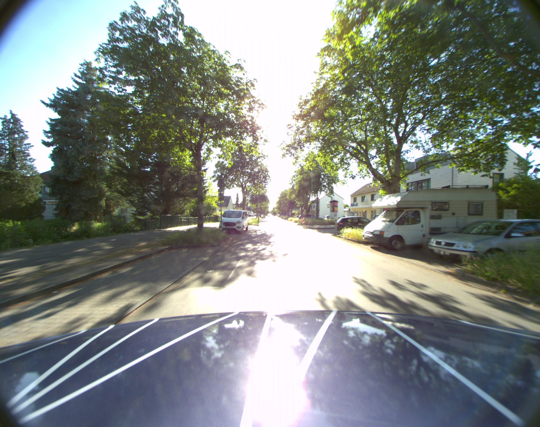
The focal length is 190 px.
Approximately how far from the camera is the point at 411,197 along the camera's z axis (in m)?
8.17

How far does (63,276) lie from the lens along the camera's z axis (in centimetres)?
459

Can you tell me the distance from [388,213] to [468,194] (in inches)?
118

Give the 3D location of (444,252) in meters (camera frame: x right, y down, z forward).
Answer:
(5.66, 1.21, 6.20)

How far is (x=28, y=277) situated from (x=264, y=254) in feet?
21.4

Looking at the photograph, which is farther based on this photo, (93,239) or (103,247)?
(93,239)

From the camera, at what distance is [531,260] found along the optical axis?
13.6 ft

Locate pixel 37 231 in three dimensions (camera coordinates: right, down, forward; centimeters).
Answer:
(-1009, 68, 820)

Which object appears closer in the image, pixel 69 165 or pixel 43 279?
pixel 43 279

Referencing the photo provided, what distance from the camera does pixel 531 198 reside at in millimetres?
16007

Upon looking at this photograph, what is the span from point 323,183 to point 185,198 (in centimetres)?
2032

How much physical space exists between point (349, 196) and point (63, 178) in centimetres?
4754

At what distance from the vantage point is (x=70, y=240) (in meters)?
8.94

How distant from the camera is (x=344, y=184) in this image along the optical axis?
15.9 meters

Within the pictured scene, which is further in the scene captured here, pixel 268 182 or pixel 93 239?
pixel 268 182

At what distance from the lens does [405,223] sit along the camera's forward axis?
31.2ft

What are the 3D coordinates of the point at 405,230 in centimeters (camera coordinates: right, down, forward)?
(590, 64, 835)

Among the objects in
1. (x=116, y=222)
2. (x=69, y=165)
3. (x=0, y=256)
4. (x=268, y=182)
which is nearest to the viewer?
(x=0, y=256)

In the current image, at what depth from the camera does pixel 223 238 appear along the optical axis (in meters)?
11.3

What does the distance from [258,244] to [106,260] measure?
20.7 ft

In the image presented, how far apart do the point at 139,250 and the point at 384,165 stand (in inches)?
583

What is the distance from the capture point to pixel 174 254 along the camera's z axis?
7.93 meters

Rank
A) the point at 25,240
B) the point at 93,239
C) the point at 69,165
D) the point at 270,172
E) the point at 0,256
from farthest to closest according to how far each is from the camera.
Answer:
the point at 270,172, the point at 69,165, the point at 93,239, the point at 25,240, the point at 0,256
